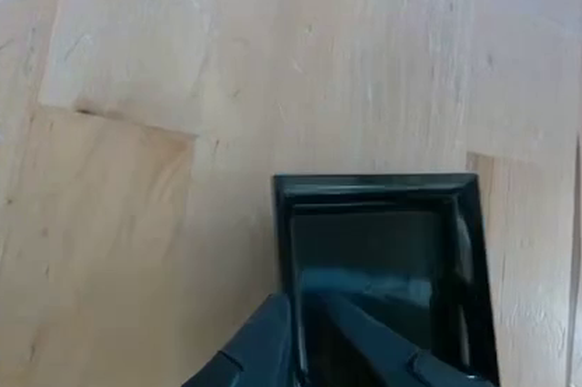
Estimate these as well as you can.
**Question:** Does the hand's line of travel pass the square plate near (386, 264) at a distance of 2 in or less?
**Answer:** yes

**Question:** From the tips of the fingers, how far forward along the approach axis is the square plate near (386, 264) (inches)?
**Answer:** 0.8 in

